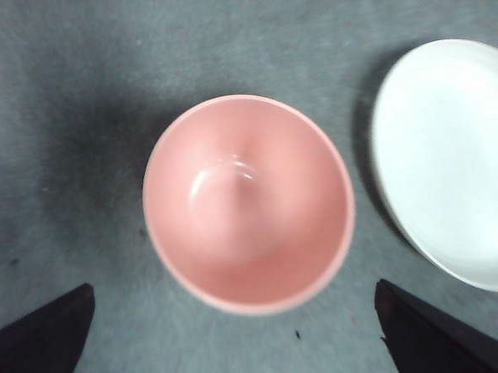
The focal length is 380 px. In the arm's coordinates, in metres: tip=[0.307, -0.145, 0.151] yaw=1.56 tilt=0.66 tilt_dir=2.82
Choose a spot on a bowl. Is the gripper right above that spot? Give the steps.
Bowl: at (249, 202)
Where the gripper would land: (204, 297)
Offset right in the picture ≈ 0.037 m
Offset up in the picture ≈ 0.065 m
Picture right, in the arm's axes = (cos(yaw), sin(yaw)) = (cos(1.56), sin(1.56)) = (0.011, 1.000)
Picture up, in the arm's axes = (-sin(yaw), cos(yaw)) = (-1.000, 0.011)
Move = offset right × picture right + offset up × picture up = 0.037 × (0.011, 1.000) + 0.065 × (-1.000, 0.011) = (-0.065, 0.038) m
New position = tip + move = (0.307, -0.145) + (-0.065, 0.038) = (0.242, -0.107) m
Distance to move = √((-0.065)² + 0.038²) = 0.075 m
Lined up (within 0.02 m)? 0.075 ≥ 0.02, so no
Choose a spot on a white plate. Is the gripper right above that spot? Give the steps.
White plate: at (435, 113)
Where the gripper would land: (204, 297)
Offset right in the picture ≈ 0.197 m
Offset up in the picture ≈ 0.150 m
Picture right, in the arm's axes = (cos(yaw), sin(yaw)) = (cos(1.56), sin(1.56)) = (0.011, 1.000)
Picture up, in the arm's axes = (-sin(yaw), cos(yaw)) = (-1.000, 0.011)
Move = offset right × picture right + offset up × picture up = 0.197 × (0.011, 1.000) + 0.150 × (-1.000, 0.011) = (-0.148, 0.199) m
New position = tip + move = (0.307, -0.145) + (-0.148, 0.199) = (0.159, 0.054) m
Distance to move = √((-0.148)² + 0.199²) = 0.248 m
Lined up (within 0.02 m)? 0.248 ≥ 0.02, so no
